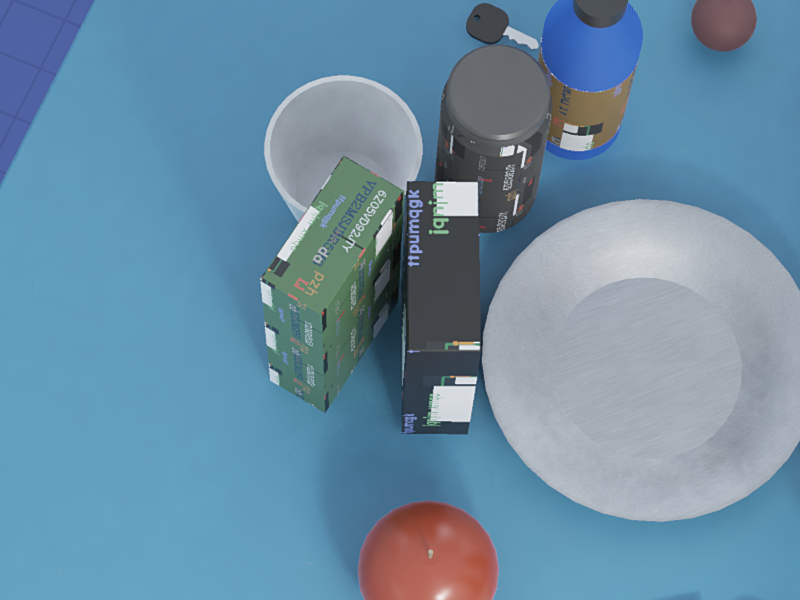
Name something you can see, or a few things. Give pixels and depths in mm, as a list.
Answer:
- jar (495, 131): 1412 mm

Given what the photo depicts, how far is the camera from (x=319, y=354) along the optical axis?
140.8 centimetres

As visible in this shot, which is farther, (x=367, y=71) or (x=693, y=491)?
(x=367, y=71)

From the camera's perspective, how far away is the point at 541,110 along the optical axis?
1.416m

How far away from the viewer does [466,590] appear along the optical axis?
4.640ft

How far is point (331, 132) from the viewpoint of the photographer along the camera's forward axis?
60.67 inches

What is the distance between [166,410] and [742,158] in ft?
1.241

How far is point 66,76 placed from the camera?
1578 millimetres

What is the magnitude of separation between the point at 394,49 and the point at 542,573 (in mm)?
337

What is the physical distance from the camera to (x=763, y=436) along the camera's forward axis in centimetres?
149.7

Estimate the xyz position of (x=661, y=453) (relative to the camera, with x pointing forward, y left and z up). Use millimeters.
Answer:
(1504, -151, -89)

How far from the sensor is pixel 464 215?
1.382 meters

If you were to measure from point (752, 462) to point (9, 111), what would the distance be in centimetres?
120.5

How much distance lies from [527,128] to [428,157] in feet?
0.527

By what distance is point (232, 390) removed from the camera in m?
1.515

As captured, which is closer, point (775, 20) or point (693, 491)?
point (693, 491)

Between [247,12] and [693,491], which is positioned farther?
[247,12]

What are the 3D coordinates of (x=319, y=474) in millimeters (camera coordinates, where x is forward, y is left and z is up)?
(1500, 46, -101)
